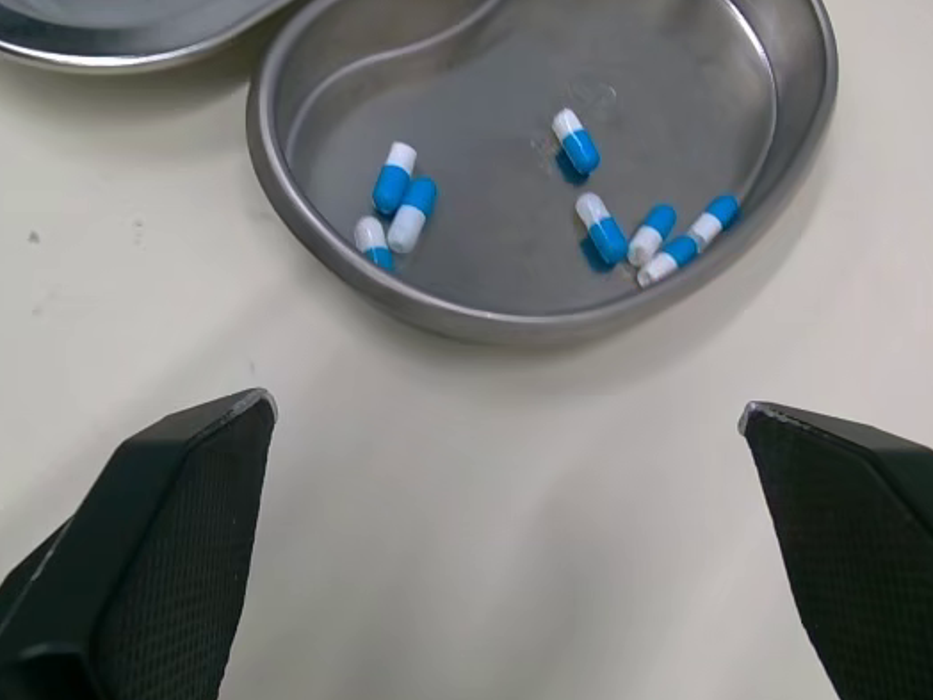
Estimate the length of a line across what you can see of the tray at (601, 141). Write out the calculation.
Real size ≈ 14.7 cm
Edges: (250, 141), (818, 141)
Apparent size = 818 - 250 = 568 px
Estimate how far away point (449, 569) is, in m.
0.148
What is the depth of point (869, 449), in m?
0.074
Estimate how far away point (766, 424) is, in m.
0.097
